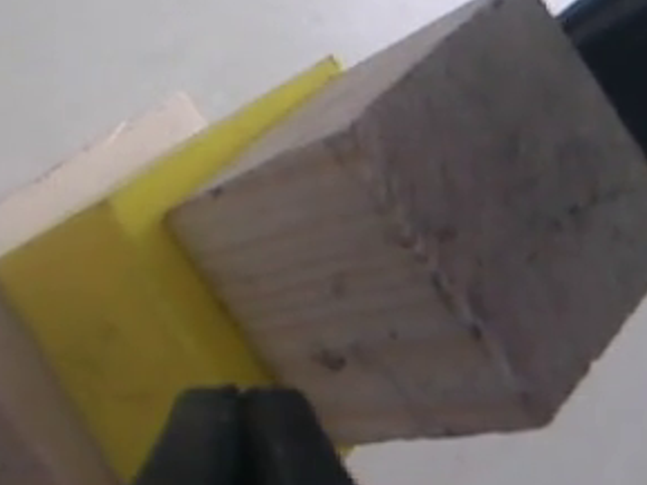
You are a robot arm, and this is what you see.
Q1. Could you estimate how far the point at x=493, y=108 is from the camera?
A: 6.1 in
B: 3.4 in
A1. A

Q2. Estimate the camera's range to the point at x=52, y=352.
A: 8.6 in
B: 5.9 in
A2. A

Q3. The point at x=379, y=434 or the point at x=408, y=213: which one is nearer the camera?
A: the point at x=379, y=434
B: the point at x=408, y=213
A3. B

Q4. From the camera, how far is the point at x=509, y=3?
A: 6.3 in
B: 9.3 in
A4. A

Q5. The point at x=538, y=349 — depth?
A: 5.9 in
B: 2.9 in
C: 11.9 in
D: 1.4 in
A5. A

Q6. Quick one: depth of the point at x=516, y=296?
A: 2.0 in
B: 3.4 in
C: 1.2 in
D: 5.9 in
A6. D

